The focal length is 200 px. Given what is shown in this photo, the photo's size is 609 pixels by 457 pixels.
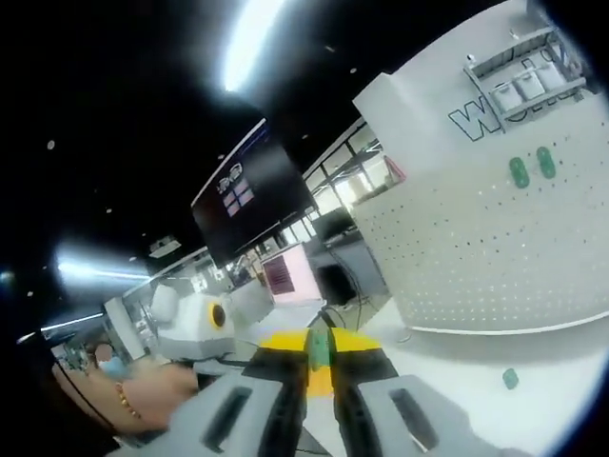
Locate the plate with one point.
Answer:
[495,257]

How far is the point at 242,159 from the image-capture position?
0.640 meters

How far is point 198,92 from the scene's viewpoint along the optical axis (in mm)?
1412

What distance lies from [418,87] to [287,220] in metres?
2.727

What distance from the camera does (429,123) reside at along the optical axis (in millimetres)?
2008

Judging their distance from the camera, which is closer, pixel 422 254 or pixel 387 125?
pixel 422 254

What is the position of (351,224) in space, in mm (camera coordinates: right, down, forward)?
(499, -144, 2935)

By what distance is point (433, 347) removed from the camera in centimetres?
35.8

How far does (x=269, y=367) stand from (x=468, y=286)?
1.273ft

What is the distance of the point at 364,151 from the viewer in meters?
3.751

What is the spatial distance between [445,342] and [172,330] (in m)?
0.506

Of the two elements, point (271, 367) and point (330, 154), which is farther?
point (330, 154)

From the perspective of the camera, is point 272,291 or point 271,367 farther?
point 272,291

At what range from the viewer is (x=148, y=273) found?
386.8 centimetres

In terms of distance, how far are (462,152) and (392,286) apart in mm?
2487

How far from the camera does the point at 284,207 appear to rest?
61.2 cm

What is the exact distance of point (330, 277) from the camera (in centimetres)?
275.8

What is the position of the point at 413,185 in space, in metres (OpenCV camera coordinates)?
(0.168, -0.086, 0.318)
